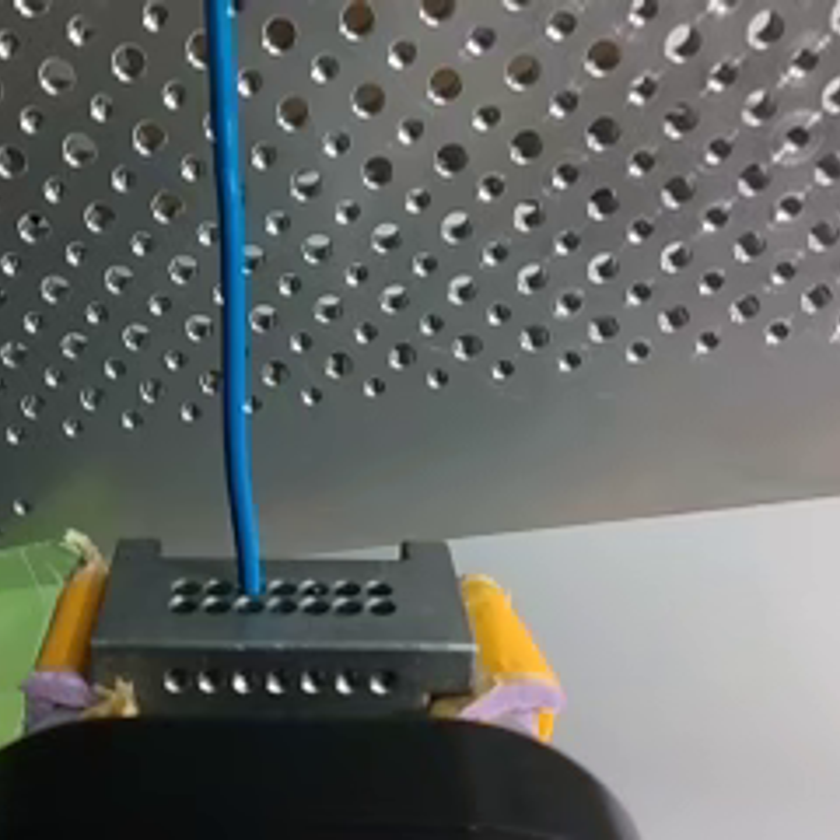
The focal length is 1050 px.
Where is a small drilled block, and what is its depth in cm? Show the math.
Location: (351, 638)
Edges: (99, 626), (467, 631)
Apparent span = √((467 - 99)² + (631 - 626)²) = 368 px
Real span ≈ 4.0 cm
Distance from the camera = focal length × real span / apparent span = 1050 × 4.0 / 368 = 11.4 cm
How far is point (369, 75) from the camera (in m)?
0.277
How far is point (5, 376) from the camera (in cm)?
33.7
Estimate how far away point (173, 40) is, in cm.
27.4
